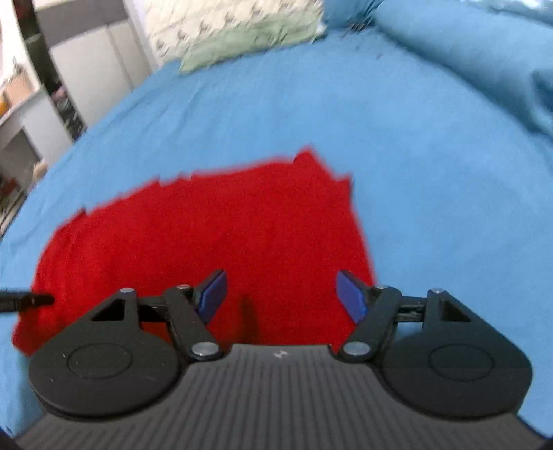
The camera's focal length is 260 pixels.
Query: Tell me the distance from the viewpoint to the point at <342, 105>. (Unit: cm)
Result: ~40.1 centimeters
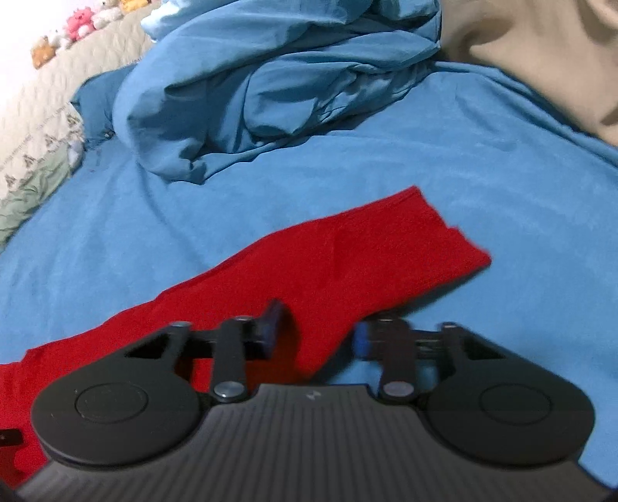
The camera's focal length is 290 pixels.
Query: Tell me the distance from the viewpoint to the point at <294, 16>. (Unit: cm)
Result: ~21.1 centimeters
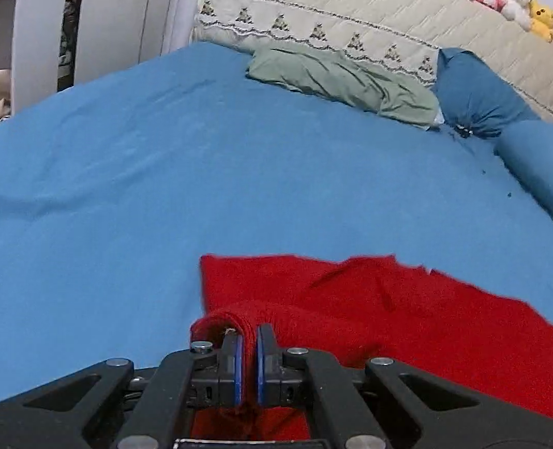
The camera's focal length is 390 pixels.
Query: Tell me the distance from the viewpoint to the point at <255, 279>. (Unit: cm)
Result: ~34.3 centimeters
